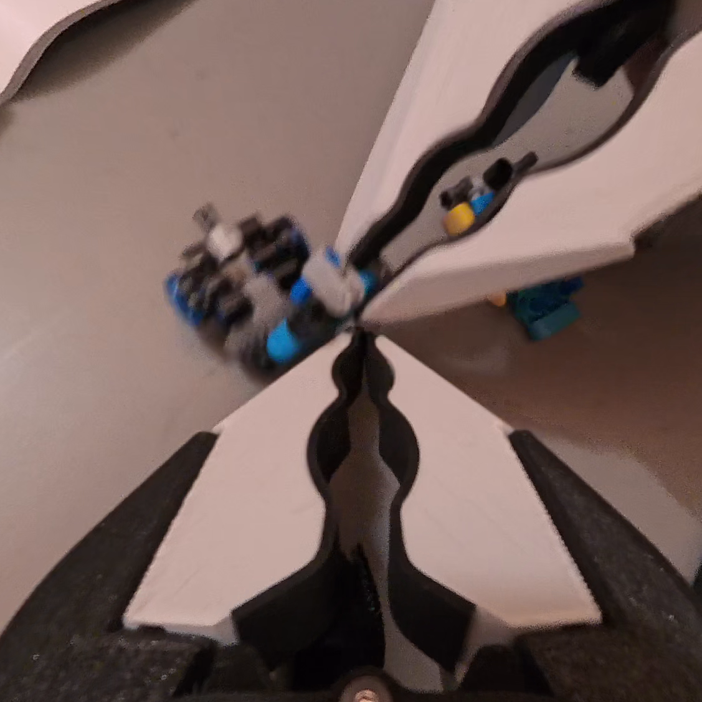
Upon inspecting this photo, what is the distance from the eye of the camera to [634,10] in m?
0.098

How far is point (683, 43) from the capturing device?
0.292ft

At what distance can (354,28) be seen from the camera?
21.6cm

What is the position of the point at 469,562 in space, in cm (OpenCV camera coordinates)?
(1.7, 3.0, 6.9)

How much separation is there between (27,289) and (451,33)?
4.99 inches

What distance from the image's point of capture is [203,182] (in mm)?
173

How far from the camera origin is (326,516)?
7.6cm

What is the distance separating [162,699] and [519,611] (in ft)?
0.143

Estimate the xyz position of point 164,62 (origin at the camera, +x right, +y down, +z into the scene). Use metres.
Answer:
(-0.064, -0.099, 0.185)

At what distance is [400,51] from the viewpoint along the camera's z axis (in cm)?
21.9

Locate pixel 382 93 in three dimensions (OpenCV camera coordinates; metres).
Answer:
(0.014, -0.102, 0.208)

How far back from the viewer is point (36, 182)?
157 mm

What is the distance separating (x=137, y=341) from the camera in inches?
5.87

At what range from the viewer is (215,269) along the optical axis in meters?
0.135
